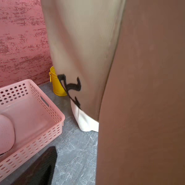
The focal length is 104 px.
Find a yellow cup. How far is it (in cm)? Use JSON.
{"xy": [56, 83], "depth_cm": 47.0}
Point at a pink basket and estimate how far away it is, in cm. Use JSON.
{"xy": [40, 102], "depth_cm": 43.3}
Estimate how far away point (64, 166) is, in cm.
31.5
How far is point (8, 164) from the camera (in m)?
0.254
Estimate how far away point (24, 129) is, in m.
0.369
